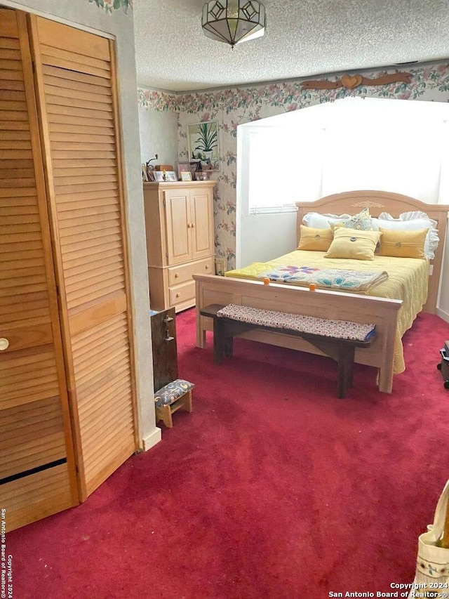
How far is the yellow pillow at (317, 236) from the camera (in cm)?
474.2
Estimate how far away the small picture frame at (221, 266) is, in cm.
515.2
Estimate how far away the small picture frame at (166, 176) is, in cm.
455.5
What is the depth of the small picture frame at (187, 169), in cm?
498.4
